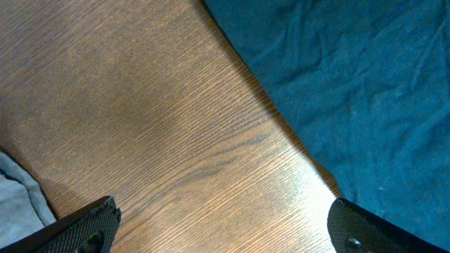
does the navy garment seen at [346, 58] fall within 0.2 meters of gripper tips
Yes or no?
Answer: yes
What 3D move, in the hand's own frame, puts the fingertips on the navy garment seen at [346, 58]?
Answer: right by 0.100 meters, then up by 0.044 meters, then forward by 0.120 meters
